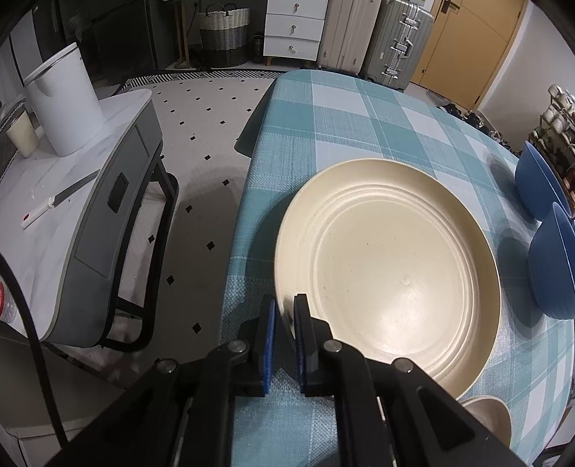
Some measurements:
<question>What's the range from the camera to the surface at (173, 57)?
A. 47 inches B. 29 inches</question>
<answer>A</answer>
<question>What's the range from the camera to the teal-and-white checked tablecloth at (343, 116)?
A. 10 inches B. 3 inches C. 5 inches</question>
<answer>A</answer>
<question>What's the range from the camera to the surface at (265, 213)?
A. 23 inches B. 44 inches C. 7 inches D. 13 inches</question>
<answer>C</answer>
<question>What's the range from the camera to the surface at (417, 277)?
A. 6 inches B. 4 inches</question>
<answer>A</answer>
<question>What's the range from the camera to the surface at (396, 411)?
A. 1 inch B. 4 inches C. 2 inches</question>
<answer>C</answer>
